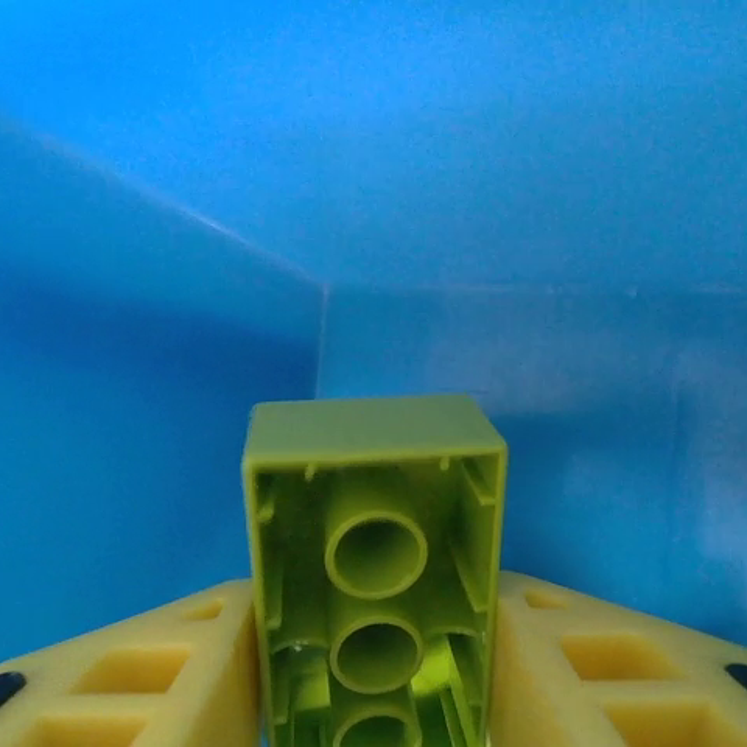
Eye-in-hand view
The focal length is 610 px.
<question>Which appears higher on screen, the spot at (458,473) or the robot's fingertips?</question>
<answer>The spot at (458,473).</answer>
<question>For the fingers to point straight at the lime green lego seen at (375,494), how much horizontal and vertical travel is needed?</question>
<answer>0.0 inches to the right, then 0.9 inches up.</answer>
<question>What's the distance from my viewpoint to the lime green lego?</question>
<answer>3.1 inches.</answer>
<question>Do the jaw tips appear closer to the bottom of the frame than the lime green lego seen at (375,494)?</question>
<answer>Yes.</answer>
